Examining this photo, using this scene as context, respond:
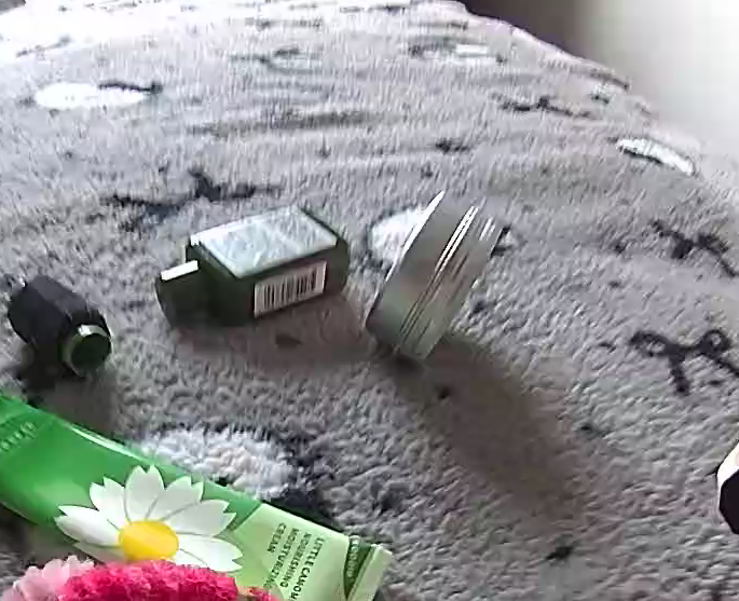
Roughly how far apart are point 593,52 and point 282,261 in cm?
158.7

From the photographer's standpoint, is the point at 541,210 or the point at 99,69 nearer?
the point at 541,210

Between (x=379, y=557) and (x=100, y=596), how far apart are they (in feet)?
0.355

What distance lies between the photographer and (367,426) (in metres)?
0.239

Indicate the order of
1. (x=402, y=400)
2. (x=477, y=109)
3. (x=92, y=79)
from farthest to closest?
(x=477, y=109) > (x=92, y=79) > (x=402, y=400)

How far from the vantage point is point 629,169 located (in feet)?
1.718

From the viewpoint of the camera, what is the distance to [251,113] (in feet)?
1.533

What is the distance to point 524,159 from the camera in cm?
47.9

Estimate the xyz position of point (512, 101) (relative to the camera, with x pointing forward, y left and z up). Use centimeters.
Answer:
(60.1, -14.2, 18.8)

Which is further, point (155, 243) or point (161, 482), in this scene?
point (155, 243)

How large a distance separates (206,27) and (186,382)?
1.775 ft

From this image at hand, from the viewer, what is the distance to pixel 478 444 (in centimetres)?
24.3

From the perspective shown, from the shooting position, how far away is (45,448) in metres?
0.189

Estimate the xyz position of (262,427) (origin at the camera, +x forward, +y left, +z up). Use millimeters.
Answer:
(229, 37, -45)

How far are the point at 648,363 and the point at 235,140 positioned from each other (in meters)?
0.280

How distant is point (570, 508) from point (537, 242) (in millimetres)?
190

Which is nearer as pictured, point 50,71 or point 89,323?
point 89,323

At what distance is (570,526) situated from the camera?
0.715 ft

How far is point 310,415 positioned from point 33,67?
0.468 meters

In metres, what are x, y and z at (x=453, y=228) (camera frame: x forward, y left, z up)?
(0.248, -0.032, 0.027)

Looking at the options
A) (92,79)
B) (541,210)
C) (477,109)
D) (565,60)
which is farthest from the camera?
(565,60)

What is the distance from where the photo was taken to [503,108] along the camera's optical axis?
0.582m

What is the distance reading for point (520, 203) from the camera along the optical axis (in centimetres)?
42.0
